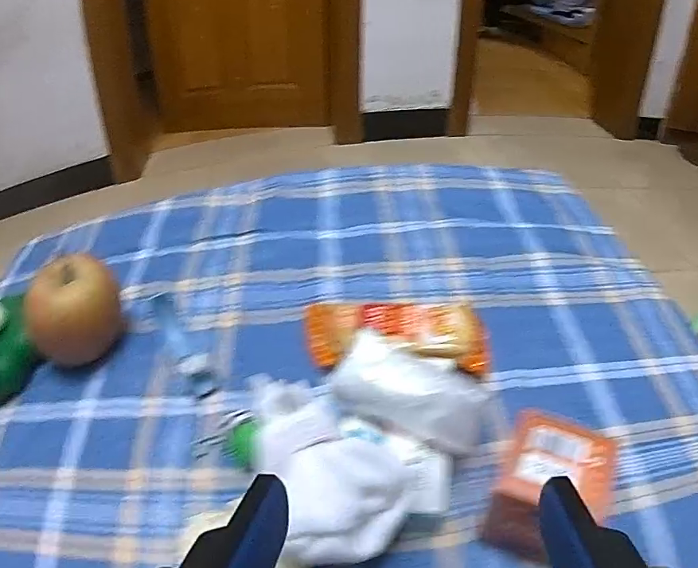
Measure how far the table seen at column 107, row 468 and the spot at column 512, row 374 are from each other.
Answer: approx. 230 mm
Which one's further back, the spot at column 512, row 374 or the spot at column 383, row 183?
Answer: the spot at column 383, row 183
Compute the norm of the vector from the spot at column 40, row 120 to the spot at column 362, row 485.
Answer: approx. 1951 mm
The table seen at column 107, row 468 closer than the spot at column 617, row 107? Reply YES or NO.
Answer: YES
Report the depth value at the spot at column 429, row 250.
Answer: approx. 353 mm
